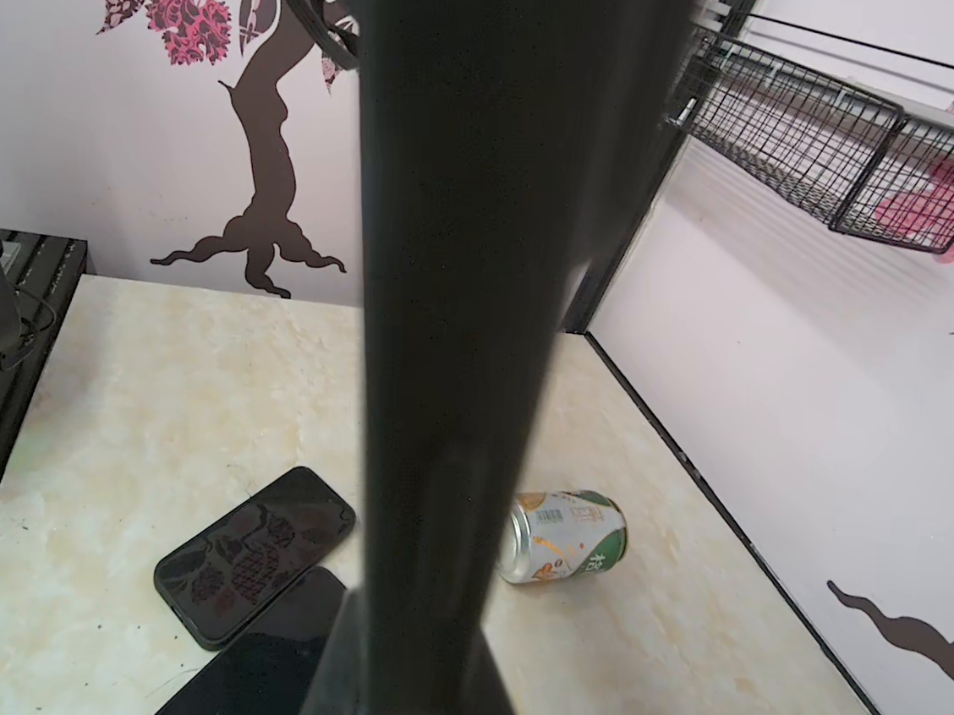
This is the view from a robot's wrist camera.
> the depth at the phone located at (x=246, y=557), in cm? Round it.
roughly 42cm
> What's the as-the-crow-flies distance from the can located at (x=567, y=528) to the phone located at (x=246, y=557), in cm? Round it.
roughly 26cm
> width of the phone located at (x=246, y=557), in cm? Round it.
roughly 7cm
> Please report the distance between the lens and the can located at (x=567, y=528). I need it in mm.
roughly 470mm
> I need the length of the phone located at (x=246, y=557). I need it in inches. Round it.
roughly 6in
